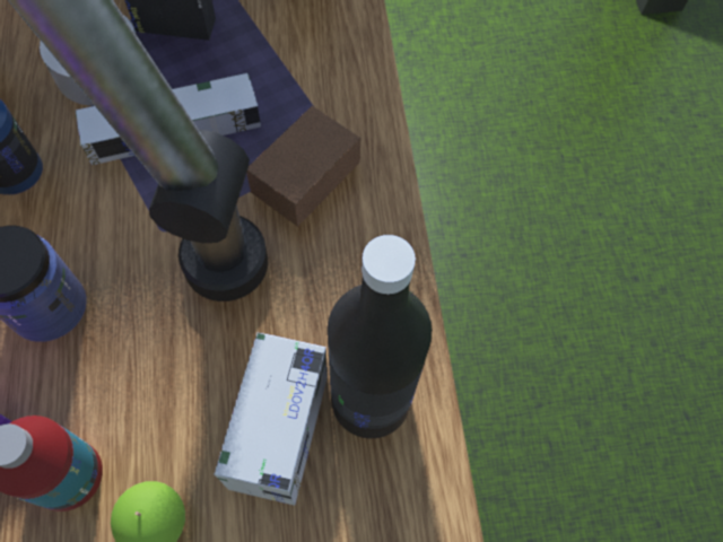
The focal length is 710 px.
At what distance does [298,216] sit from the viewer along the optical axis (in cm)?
74.4

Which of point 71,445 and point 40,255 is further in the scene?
point 40,255

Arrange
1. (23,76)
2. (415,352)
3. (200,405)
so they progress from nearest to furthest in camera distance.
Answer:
1. (415,352)
2. (200,405)
3. (23,76)

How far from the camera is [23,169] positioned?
2.458ft

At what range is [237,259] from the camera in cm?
69.1

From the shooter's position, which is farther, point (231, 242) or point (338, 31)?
point (338, 31)

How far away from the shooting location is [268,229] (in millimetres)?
759

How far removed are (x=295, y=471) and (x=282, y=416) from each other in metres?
0.046

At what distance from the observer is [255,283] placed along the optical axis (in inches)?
28.22

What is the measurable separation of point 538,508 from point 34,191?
1.220m

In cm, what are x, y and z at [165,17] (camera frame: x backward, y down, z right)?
(-84.3, -29.9, -23.1)

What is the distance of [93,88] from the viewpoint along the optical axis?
465 millimetres

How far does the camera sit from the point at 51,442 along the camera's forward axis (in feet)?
1.826

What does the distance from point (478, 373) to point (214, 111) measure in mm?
1074

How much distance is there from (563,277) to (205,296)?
4.114ft

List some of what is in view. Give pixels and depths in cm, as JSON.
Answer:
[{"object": "box", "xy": [304, 165], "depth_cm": 73.8}, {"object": "bottle", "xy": [48, 464], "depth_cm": 55.0}]

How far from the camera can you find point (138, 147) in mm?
519

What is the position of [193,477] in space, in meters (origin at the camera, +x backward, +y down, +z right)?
(-0.648, 0.187, -0.152)
